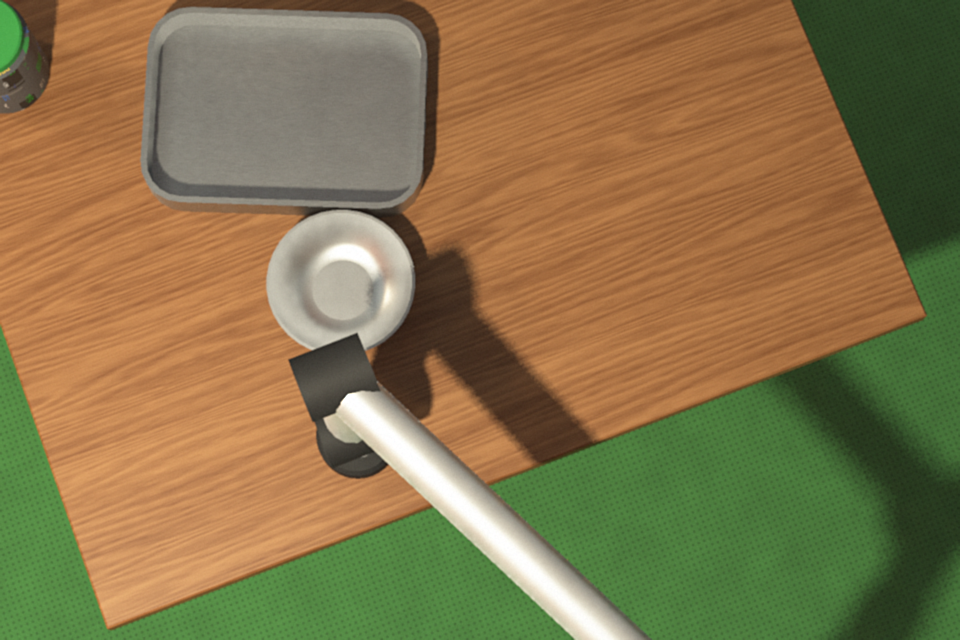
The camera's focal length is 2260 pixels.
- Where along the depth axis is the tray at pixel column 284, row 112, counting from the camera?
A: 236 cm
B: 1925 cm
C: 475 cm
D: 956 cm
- A
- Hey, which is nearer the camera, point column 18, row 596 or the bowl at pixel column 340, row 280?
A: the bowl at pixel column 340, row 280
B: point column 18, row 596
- A
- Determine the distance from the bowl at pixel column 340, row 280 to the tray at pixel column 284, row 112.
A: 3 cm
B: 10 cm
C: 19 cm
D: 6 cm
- C
